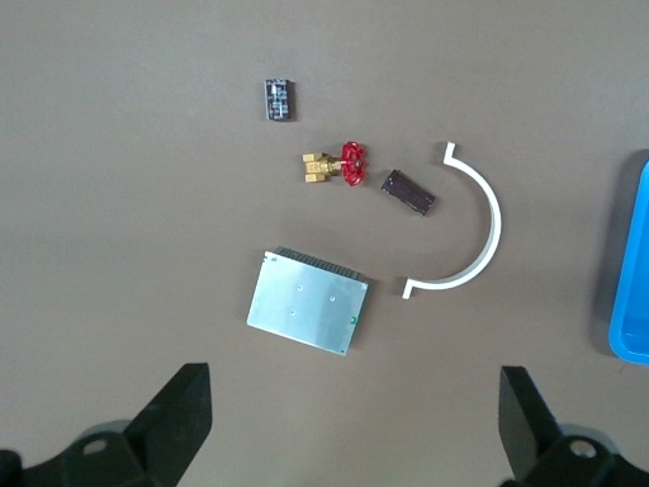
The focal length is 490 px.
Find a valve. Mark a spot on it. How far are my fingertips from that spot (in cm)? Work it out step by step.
Where the fingertips would meet: at (354, 392), depth ≈ 16.4 cm
Valve: at (321, 166), depth ≈ 58.5 cm
Ahead = object depth - fingertip depth = 58.5 - 16.4 = 42.1 cm
Right of the fingertips ≈ -6.6 cm
Down from the fingertips ≈ -11.0 cm
Straight-line distance = √(ahead² + right² + down²) = √(42.1² + (-6.6)² + (-11.0)²) = 44.0 cm
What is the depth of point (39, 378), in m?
0.673
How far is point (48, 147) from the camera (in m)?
0.623
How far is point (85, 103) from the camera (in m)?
0.612
